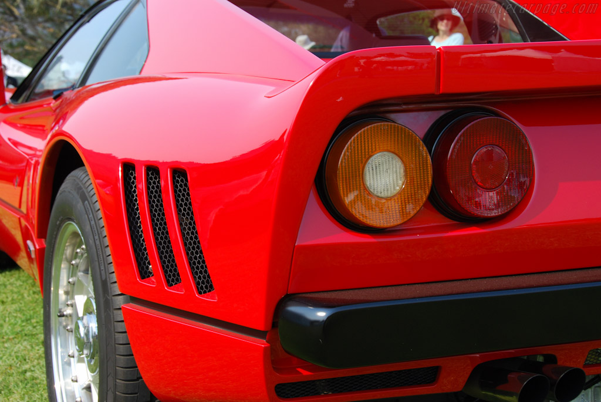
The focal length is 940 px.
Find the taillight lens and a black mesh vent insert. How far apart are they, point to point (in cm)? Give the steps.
Taillight lens: at (378, 174), depth ~ 124.3 cm
Black mesh vent insert: at (358, 382), depth ~ 134.9 cm
Difference in the image plane ~ 29.8 cm
Depth difference = 134.9 - 124.3 = 10.6 cm
Distance = sqrt(difference in the image plane**2 + depth difference**2) = sqrt(29.8**2 + 10.6**2) = 31.6 cm
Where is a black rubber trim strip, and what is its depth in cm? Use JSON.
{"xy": [201, 319], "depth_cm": 137.0}
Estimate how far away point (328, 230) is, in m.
1.249
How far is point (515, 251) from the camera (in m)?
1.299
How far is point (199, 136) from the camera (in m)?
1.348
